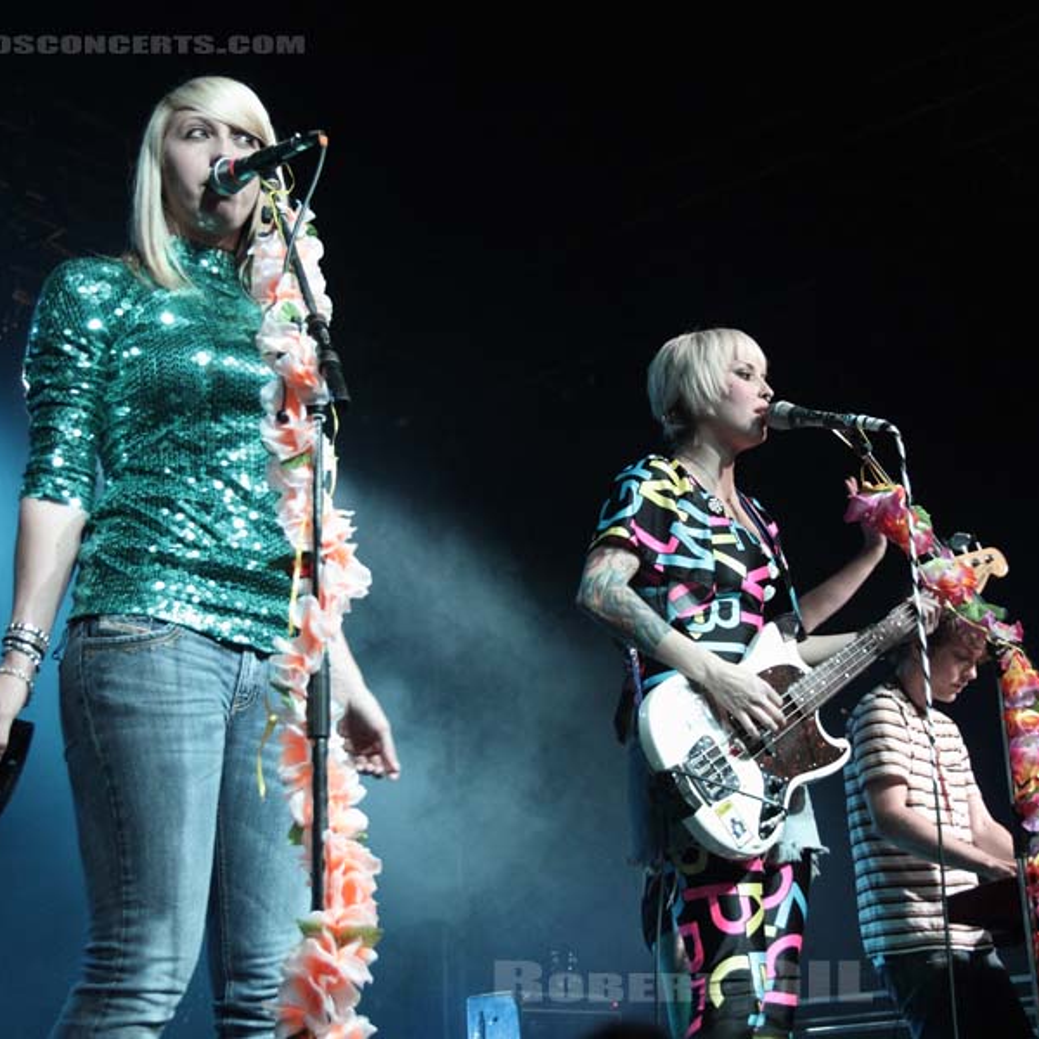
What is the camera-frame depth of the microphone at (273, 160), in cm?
235.5
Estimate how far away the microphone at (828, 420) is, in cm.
368.0
